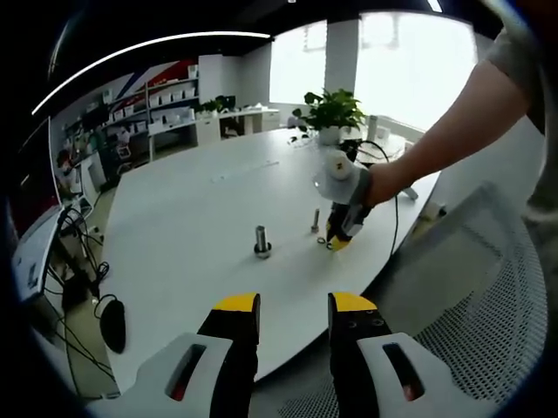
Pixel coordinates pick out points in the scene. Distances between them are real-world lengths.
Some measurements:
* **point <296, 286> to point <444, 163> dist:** 0.325 metres
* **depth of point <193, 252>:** 0.358 metres
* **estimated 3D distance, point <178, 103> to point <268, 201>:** 5.097 metres
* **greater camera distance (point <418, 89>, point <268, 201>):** Point <418, 89>
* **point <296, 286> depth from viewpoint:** 0.311 metres
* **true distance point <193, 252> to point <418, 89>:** 2.842 metres
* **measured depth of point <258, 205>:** 0.514 metres
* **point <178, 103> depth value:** 3.568 metres
